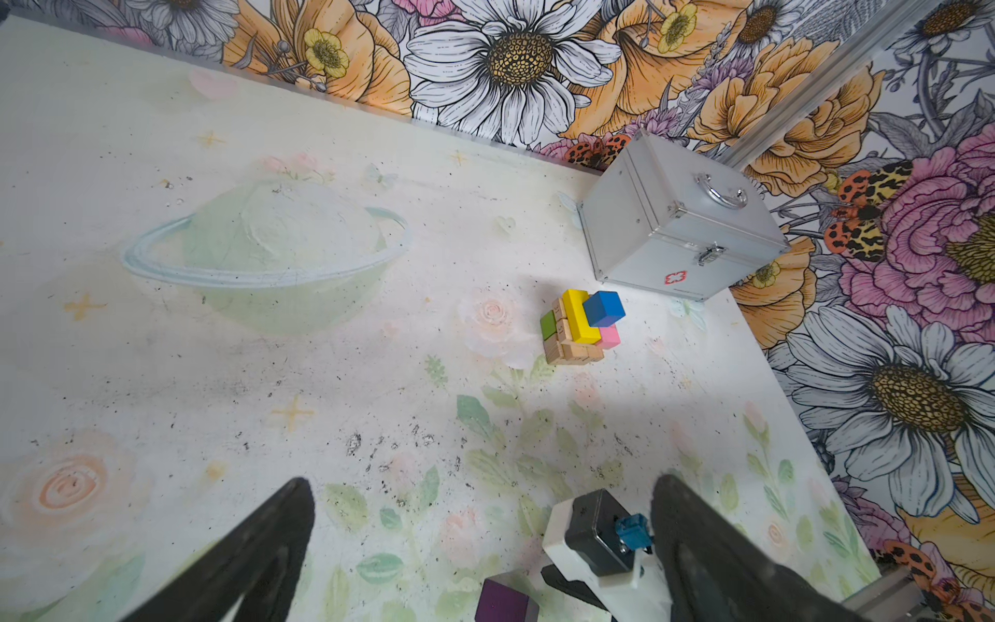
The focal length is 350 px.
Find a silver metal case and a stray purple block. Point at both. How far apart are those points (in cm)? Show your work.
Silver metal case: pixel (682, 229), depth ≈ 47.6 cm
Stray purple block: pixel (502, 597), depth ≈ 29.7 cm
Difference across the image ≈ 41.2 cm
Depth difference = 47.6 − 29.7 = 17.9 cm
Total distance = √(difference across the image² + depth difference²) = √(41.2² + 17.9²) = 44.9 cm
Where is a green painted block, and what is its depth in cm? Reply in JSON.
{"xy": [547, 322], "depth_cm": 46.3}
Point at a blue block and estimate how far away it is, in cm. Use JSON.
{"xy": [602, 307], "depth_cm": 39.0}
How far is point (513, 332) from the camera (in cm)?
45.3
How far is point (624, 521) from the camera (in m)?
0.200
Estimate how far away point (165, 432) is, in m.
0.273
